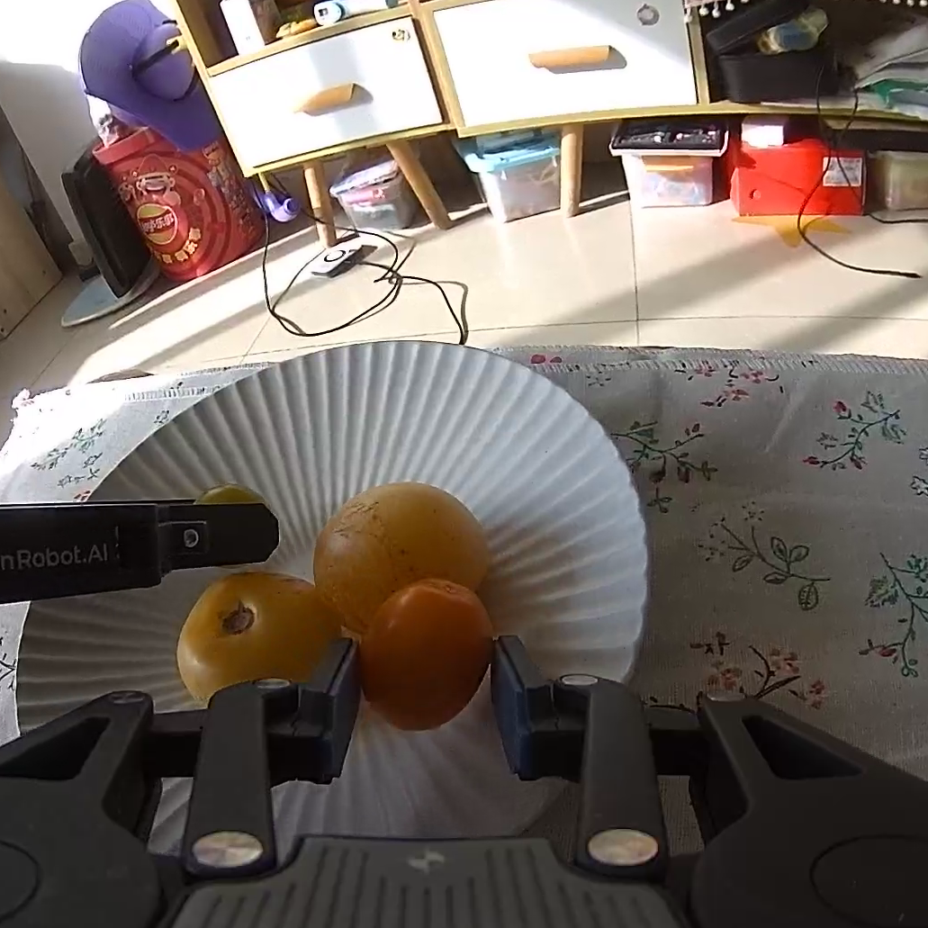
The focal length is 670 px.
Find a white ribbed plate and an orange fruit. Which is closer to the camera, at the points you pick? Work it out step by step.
White ribbed plate: pixel (317, 428), depth ≈ 25.5 cm
Orange fruit: pixel (427, 648), depth ≈ 13.0 cm
Compare the depths: 13.0 < 25.5
Closer: orange fruit
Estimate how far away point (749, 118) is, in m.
0.80
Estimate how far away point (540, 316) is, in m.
0.86
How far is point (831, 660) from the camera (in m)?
0.16
